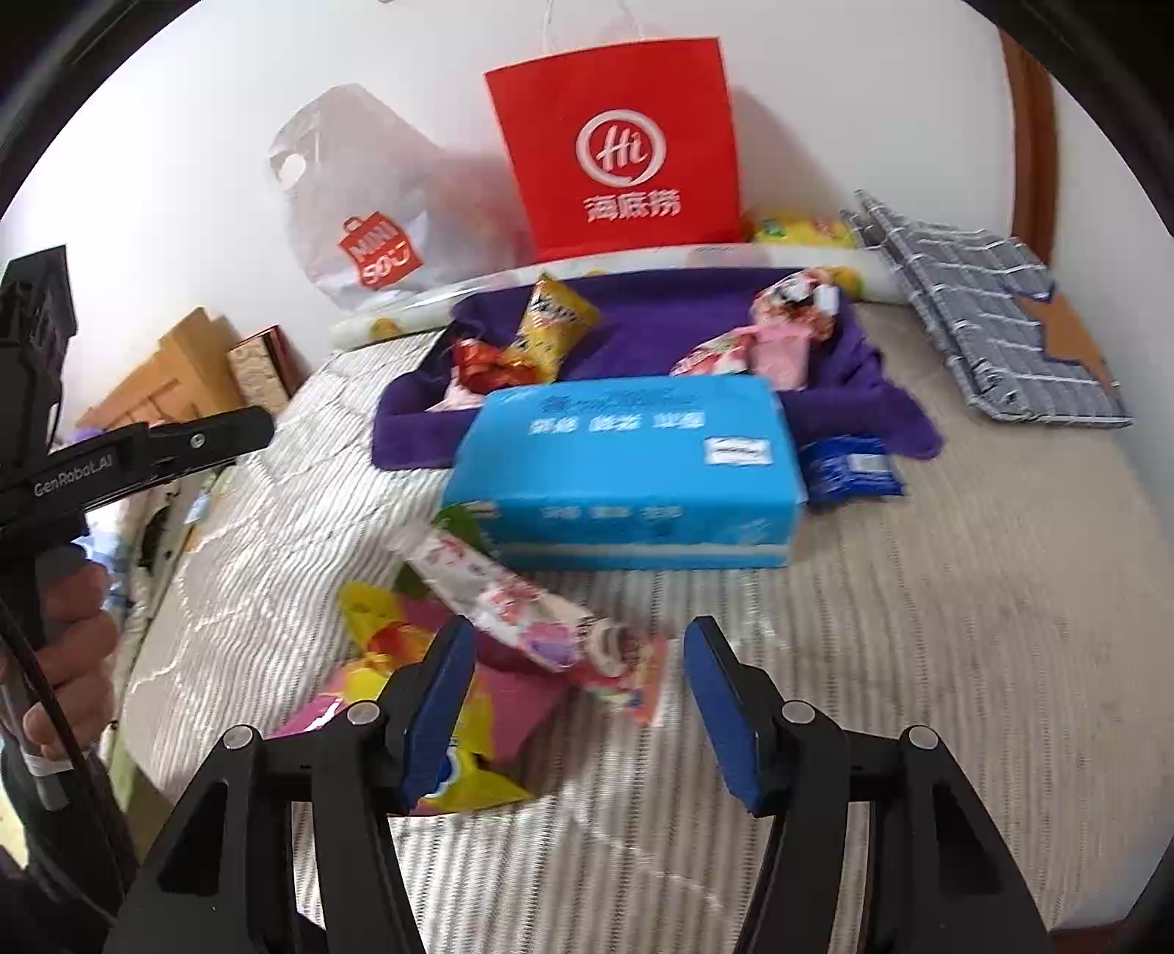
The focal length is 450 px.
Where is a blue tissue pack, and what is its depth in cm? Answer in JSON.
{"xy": [617, 472], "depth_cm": 18.2}
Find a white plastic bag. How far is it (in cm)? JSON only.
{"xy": [389, 213], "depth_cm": 36.7}
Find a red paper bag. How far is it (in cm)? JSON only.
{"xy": [617, 137], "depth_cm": 32.1}
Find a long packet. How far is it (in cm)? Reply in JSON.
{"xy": [609, 660], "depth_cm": 15.6}
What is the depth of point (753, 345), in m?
0.257
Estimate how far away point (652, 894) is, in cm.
12.0
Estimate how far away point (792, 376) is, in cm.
25.3
